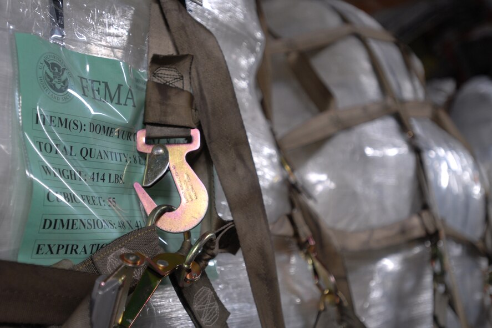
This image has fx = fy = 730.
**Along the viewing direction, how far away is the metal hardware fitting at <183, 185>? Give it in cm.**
Measured from the camera, the metal hardware fitting at <183, 185> is 85.9 cm away.

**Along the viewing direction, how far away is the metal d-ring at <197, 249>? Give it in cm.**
Measured from the camera, the metal d-ring at <197, 249> is 81.7 cm away.

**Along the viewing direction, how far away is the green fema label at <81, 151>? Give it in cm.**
Measured from the camera, the green fema label at <81, 151> is 81.9 cm away.

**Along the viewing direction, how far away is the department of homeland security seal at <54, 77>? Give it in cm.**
Measured from the camera, the department of homeland security seal at <54, 77> is 81.4 cm away.

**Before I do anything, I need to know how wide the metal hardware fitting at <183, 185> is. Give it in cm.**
In reality, the metal hardware fitting at <183, 185> is 7.7 cm wide.

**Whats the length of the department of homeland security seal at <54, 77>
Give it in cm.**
A ruler laid along the department of homeland security seal at <54, 77> would read about 5.9 cm.

